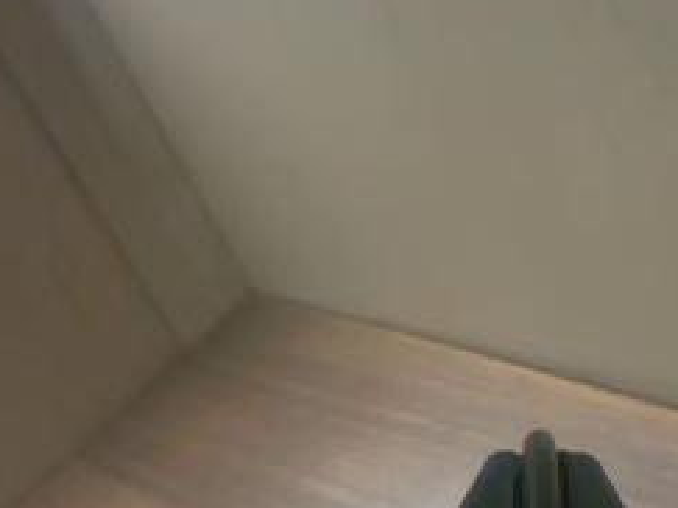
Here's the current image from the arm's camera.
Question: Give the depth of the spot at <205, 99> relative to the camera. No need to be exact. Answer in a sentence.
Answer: The spot at <205, 99> is at a depth of 991 millimetres.

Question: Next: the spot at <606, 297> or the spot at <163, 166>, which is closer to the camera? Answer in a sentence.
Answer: From the camera's viewpoint, the closer of the spot at <606, 297> and the spot at <163, 166> is the spot at <606, 297>.

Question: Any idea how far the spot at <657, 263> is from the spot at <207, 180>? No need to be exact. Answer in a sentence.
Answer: The real-world distance between the spot at <657, 263> and the spot at <207, 180> is approximately 586 millimetres.

